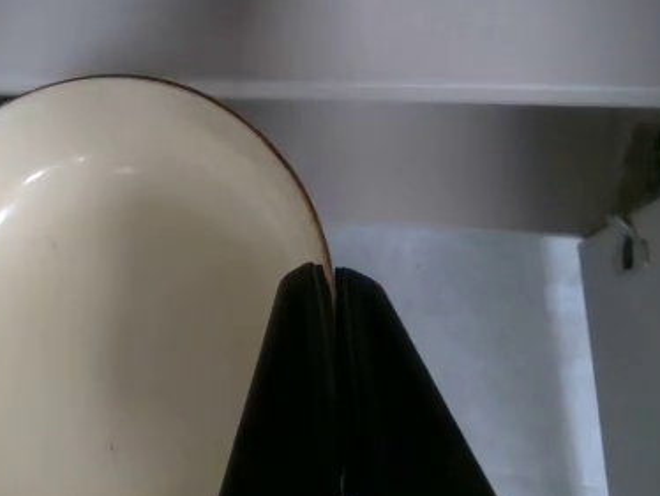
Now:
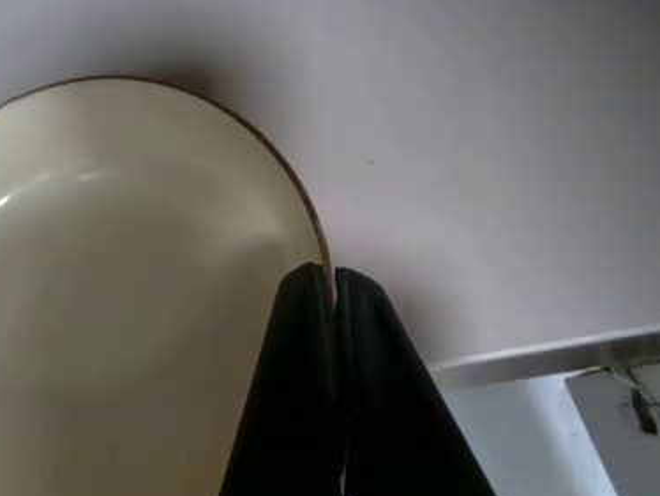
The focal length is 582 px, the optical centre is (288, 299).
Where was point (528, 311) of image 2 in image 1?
[562, 69]
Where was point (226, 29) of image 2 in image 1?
out of view
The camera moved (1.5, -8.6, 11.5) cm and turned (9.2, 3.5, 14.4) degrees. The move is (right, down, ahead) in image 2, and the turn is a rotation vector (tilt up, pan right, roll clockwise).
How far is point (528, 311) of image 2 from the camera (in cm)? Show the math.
Same point in image 1: (562, 69)
Lens distortion: small
Corrected for the turn = (562, 69) rotated by (-9.2, -3.5, -14.4) degrees = (458, 124)
Disparity in y = 124 - 311 = -187 px
Pixels from centre = 124 - 299 = -175 px
Depth = (focal length * move down - pixels from centre * move ahead) / disparity = (582 * (-8.6) - (-175) * 11.5) / (-187) = (-5005.2 - (-2012.5)) / (-187) = -2992.7 / (-187) = 16.0 cm
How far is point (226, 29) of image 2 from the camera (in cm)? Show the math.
Same point in image 1: out of view, so can't triangulate
Estimated depth ~ 19.0 cm
